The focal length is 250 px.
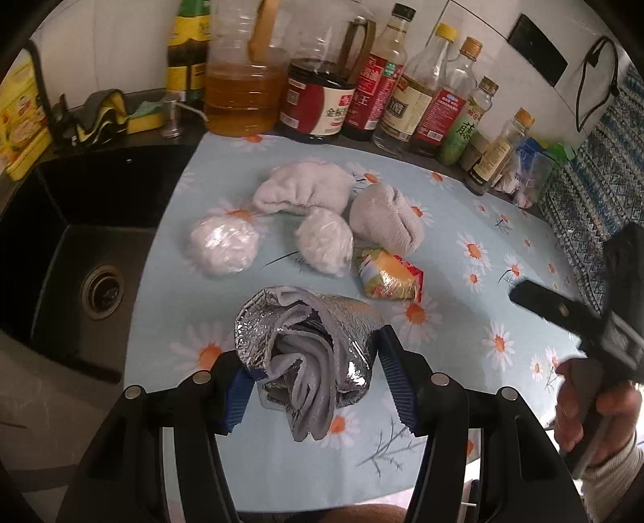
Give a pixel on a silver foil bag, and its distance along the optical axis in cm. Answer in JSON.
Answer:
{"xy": [306, 342], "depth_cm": 8.5}

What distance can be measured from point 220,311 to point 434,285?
0.702ft

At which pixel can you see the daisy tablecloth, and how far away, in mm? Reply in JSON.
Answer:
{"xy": [463, 225], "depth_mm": 326}

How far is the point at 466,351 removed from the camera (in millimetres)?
220

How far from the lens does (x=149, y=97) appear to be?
0.894 feet

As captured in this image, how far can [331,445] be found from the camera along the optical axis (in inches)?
5.96

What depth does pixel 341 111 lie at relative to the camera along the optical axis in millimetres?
294

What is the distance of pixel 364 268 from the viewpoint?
219mm

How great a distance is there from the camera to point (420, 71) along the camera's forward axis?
25.0 centimetres

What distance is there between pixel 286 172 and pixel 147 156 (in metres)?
0.24

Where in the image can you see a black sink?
(81, 250)

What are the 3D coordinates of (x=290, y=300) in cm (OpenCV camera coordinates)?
(-1.3, 1.2, 9.3)

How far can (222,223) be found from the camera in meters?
0.17

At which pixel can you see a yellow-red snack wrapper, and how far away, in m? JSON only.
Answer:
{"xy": [389, 278], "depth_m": 0.215}

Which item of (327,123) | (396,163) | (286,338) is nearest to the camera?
(286,338)

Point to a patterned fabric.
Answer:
[584, 209]

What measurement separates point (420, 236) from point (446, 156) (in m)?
0.30

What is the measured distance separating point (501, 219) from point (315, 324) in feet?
1.54

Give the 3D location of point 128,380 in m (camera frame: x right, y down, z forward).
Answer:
(-0.148, 0.085, 0.131)

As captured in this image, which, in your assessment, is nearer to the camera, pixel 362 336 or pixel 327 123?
pixel 362 336

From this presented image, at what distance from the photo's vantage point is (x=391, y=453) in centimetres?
15.6

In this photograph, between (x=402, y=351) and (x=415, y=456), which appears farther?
(x=415, y=456)
